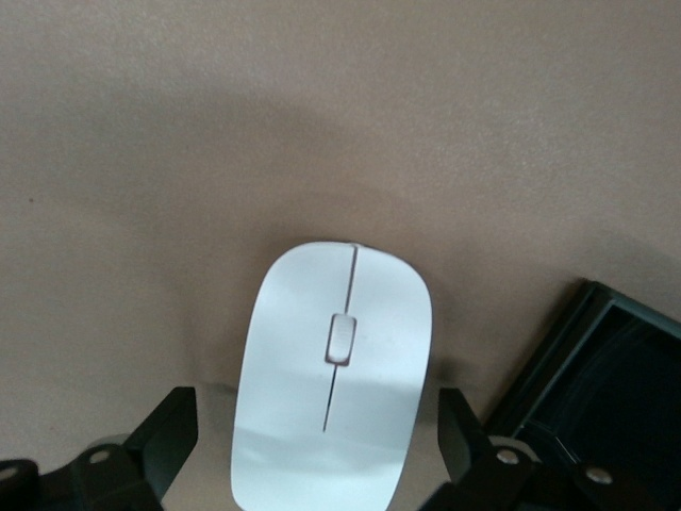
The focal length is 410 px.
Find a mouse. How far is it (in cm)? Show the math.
Position in the image: (336, 351)
Edge pixels: (241, 366), (419, 397)
Apparent span = sqrt((419 - 241)**2 + (397 - 366)**2) = 181 px
Physical span ~ 5.5 cm
Distance from the camera = focal length * physical span / apparent span = 410 * 5.5 / 181 = 12.5 cm
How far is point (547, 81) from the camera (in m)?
0.123
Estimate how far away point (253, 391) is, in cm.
12.6
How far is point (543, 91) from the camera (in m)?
0.123
